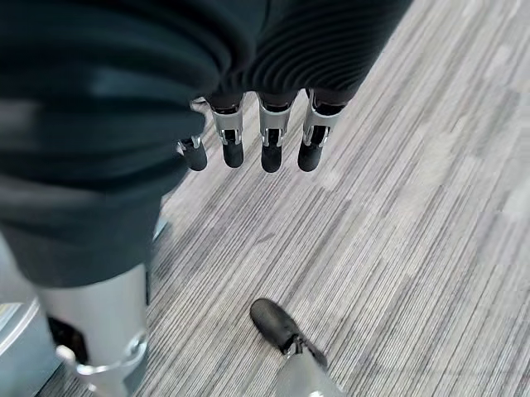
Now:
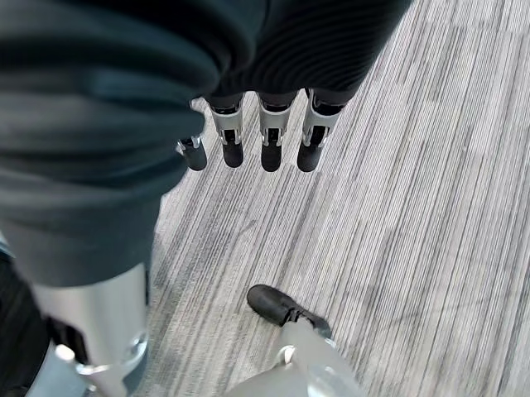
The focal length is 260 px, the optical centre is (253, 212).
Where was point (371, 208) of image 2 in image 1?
[394, 249]
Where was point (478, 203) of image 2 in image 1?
[500, 270]
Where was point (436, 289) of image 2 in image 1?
[443, 348]
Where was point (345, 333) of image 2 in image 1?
[342, 373]
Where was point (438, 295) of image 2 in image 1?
[444, 355]
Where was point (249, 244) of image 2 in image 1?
[262, 257]
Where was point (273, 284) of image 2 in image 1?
[279, 302]
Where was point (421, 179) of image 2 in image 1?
[449, 233]
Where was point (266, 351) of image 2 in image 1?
[255, 373]
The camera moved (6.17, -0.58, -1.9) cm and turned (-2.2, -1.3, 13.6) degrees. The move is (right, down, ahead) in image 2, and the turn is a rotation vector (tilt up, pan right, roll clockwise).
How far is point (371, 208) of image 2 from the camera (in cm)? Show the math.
Match in image 1: (394, 249)
Lens distortion: small
Without the rotation = (394, 249) rotated by (2.2, 1.3, -13.6) degrees = (405, 204)
Disparity in x = 405 − 371 = 34 px
Pixels from centre = 405 − 253 = 152 px
Depth = (focal length × move right − pixels from centre × move ahead) ÷ disparity = (260 × 6.17 − 152 × (-1.9)) ÷ 34 = (1604.2 − (-288.8)) ÷ 34 = 1893 ÷ 34 = 55.7 cm
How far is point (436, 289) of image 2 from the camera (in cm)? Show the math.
Match in image 1: (443, 348)
Lens distortion: small
Without the rotation = (443, 348) rotated by (2.2, 1.3, -13.6) degrees = (475, 289)
Disparity in x = 475 − 436 = 39 px
Pixels from centre = 475 − 253 = 222 px
Depth = (focal length × move right − pixels from centre × move ahead) ÷ disparity = (260 × 6.17 − 222 × (-1.9)) ÷ 39 = (1604.2 − (-421.8)) ÷ 39 = 2026 ÷ 39 = 51.9 cm
